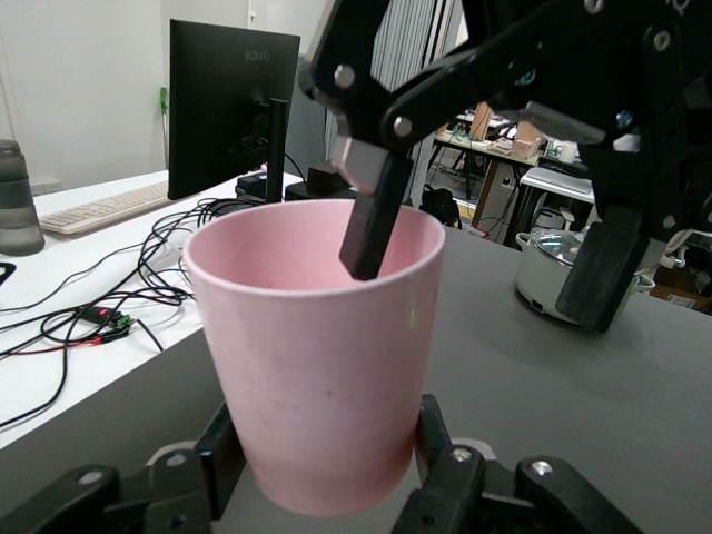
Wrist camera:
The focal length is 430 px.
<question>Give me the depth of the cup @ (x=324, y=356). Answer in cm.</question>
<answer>9.5 cm</answer>
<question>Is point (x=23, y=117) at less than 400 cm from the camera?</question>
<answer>yes</answer>
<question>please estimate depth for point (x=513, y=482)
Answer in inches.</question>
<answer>4.3 in</answer>
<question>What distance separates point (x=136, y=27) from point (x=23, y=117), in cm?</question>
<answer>72.8 cm</answer>
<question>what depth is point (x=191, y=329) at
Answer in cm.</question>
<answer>73.7 cm</answer>
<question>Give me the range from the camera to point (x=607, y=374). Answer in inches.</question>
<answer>32.1 in</answer>
